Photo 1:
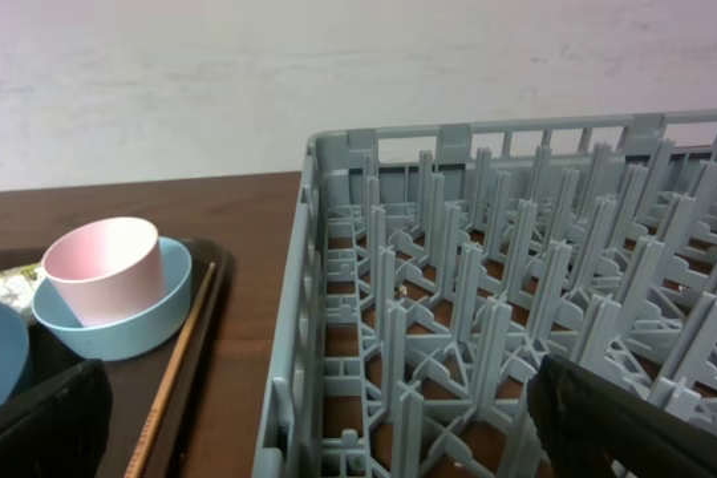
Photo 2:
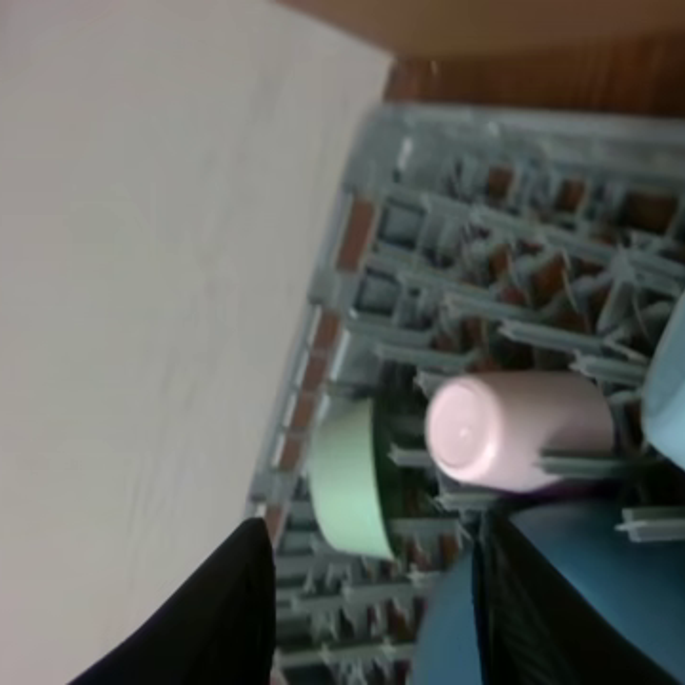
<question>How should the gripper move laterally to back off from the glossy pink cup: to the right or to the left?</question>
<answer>left</answer>
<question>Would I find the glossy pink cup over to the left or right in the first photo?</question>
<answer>left</answer>
